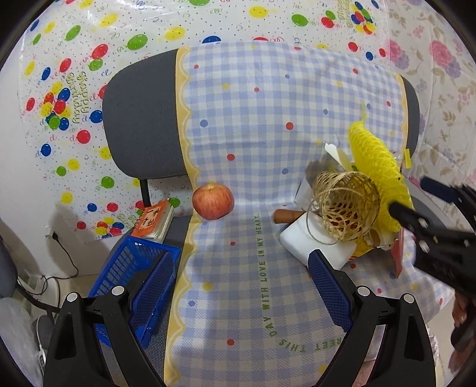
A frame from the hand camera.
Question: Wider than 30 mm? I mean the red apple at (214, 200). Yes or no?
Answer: Yes.

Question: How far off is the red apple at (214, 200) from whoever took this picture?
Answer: That's 34.5 cm.

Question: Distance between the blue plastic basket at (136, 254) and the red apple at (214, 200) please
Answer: That's roughly 17.4 cm.

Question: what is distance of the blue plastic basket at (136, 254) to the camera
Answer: Roughly 26.6 cm from the viewpoint.

